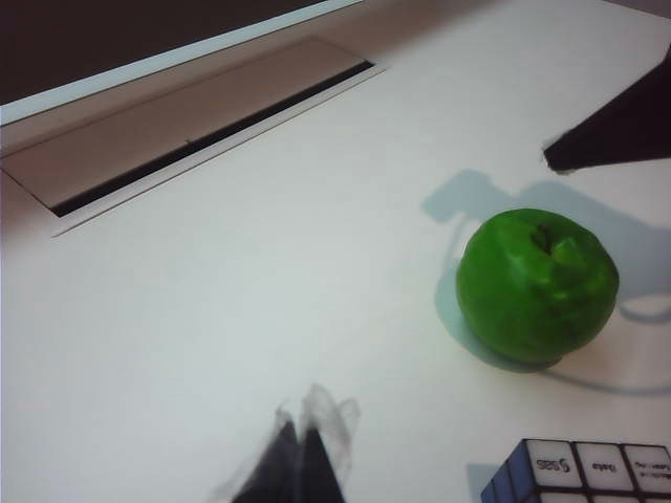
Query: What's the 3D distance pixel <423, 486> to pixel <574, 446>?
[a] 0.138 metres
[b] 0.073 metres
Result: b
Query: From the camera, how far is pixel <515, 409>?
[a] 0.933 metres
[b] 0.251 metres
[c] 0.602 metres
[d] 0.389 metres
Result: b
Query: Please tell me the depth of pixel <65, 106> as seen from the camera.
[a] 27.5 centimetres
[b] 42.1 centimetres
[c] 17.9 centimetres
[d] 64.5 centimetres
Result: b
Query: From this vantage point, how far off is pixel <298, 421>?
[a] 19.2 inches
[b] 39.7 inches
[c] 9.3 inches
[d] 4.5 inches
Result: c
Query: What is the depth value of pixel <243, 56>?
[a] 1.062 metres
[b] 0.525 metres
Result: b
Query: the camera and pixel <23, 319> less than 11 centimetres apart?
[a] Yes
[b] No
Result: b
